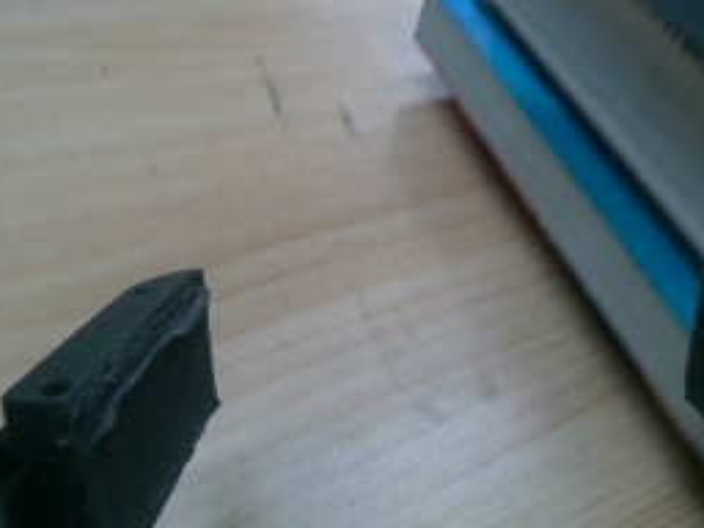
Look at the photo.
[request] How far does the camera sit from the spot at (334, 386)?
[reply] 147mm
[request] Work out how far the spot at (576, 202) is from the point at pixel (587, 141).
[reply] 18mm
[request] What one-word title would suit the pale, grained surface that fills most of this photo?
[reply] Wood
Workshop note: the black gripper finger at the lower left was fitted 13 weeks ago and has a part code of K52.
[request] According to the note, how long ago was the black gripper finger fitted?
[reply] 13 weeks ago
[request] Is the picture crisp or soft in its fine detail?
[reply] Soft and slightly blurry
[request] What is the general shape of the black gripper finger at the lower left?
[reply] Blocky with a tapered tip
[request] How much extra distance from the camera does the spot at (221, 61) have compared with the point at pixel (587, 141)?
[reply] 59mm
